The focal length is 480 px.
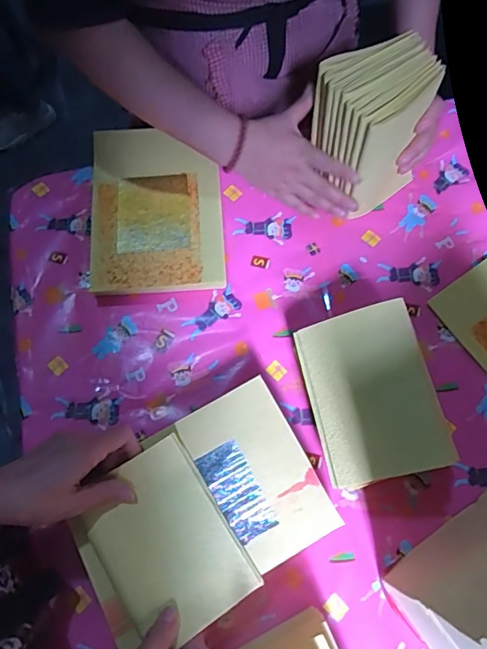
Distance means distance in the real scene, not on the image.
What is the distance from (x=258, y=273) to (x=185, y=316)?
0.348 feet

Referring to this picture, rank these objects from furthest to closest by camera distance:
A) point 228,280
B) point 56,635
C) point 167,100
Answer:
1. point 228,280
2. point 167,100
3. point 56,635

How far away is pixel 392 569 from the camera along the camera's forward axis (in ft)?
1.61

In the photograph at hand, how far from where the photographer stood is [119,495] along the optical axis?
0.44m

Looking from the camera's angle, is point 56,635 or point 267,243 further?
point 267,243

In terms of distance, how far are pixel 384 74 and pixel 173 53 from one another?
277 mm

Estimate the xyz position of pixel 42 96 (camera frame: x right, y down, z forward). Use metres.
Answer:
(-0.638, -0.722, 1.529)

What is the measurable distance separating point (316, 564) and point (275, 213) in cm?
41.4

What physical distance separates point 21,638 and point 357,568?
0.31 meters

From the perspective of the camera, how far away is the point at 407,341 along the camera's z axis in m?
0.46

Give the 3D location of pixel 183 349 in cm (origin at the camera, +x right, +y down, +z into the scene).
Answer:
(-7.1, 3.0, 57.2)

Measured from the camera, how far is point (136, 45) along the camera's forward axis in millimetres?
495

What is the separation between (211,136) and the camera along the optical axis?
1.767 ft

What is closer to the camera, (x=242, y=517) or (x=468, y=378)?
(x=242, y=517)

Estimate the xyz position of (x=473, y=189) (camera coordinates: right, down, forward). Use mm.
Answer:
(304, -179, 638)

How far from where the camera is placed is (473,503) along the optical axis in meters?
0.51

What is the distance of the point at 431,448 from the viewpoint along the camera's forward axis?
1.411ft

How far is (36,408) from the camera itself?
0.55 m

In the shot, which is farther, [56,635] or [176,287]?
[176,287]

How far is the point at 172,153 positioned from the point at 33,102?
1192 mm

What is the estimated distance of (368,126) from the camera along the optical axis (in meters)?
0.49

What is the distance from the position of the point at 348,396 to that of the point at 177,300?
0.797ft

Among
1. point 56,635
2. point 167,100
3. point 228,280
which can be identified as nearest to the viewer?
point 56,635
